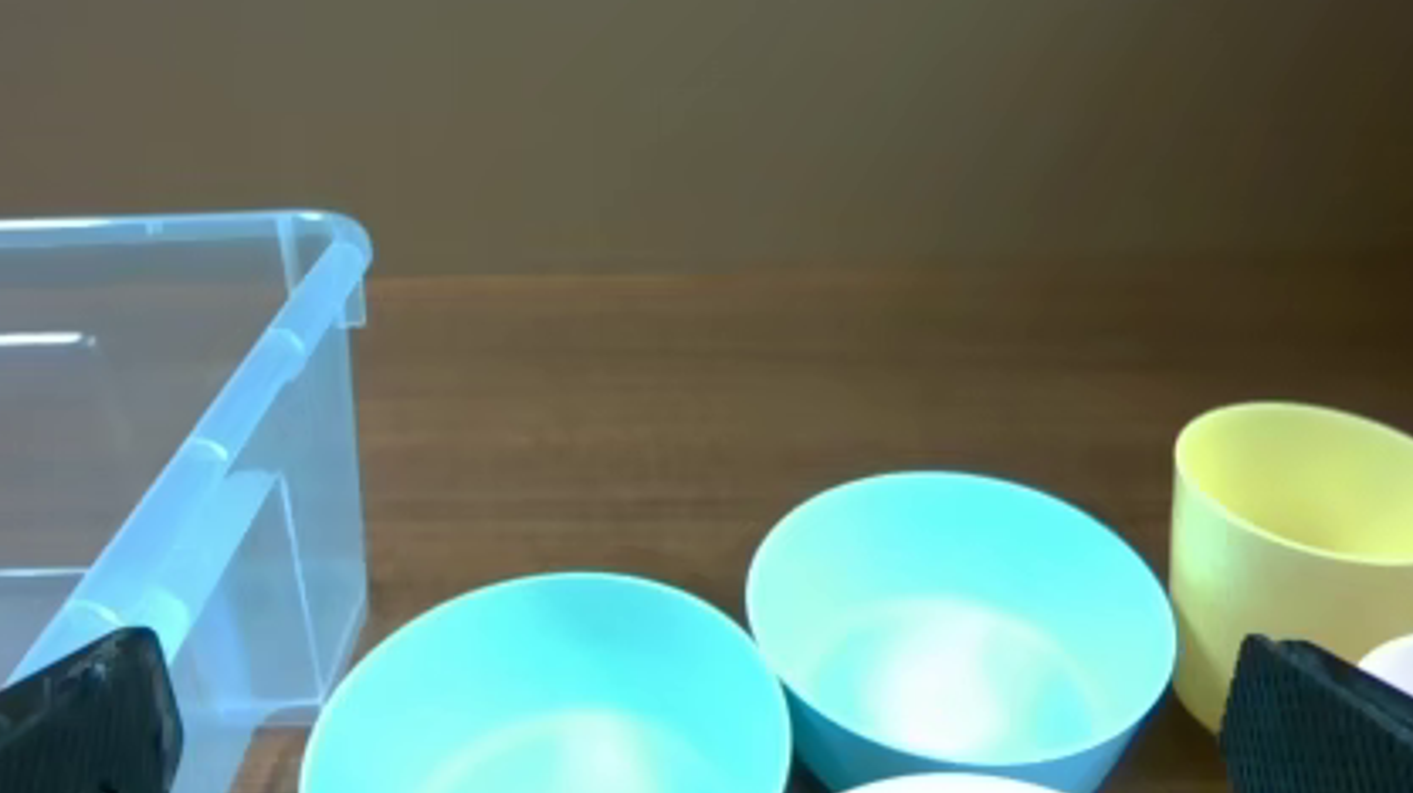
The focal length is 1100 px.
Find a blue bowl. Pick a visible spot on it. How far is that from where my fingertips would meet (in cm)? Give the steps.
Where the fingertips would meet: at (726, 687), depth ≈ 9.5 cm
Blue bowl: at (547, 757), depth ≈ 31.7 cm
Ahead = object depth - fingertip depth = 31.7 - 9.5 = 22.2 cm
Right of the fingertips ≈ -5.2 cm
Down from the fingertips ≈ 10.2 cm
Distance = √(ahead² + right² + down²) = √(22.2² + (-5.2)² + 10.2²) = 25.0 cm
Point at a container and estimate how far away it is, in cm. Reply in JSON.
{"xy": [35, 401], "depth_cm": 36.1}
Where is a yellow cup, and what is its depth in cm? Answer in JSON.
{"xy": [1329, 513], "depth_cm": 33.8}
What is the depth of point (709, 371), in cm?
52.9
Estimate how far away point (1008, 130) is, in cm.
61.8
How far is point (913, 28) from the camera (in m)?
0.590
